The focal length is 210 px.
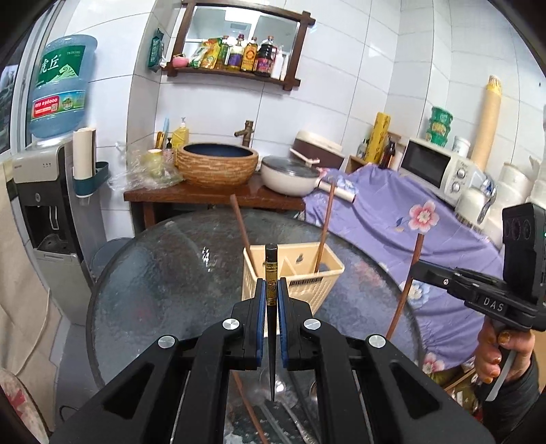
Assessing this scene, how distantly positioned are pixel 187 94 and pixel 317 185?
872mm

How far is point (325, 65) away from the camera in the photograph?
97.8cm

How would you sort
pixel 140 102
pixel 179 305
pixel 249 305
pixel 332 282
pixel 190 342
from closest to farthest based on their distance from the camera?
pixel 190 342 → pixel 249 305 → pixel 332 282 → pixel 179 305 → pixel 140 102

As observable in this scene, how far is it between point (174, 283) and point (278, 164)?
70.3 centimetres

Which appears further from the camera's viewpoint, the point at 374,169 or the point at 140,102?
the point at 374,169

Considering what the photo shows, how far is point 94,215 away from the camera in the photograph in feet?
2.232

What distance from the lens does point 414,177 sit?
948mm

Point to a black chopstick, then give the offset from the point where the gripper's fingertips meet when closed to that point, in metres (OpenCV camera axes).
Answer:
(271,270), offset (0.000, -0.013, -0.016)

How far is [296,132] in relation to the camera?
1198 mm

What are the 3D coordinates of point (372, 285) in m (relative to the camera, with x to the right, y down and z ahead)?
(0.277, 0.155, 0.525)

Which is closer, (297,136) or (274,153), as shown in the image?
(297,136)

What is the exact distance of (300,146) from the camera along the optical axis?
1.068 m

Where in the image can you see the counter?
[164,260]

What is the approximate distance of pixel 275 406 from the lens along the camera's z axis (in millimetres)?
232

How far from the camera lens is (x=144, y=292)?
36.0 cm

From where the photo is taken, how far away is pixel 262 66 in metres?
0.833

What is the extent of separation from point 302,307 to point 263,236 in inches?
21.56

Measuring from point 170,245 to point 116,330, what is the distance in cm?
27.6

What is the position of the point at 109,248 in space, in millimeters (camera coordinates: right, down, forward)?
(-764, 87, 758)
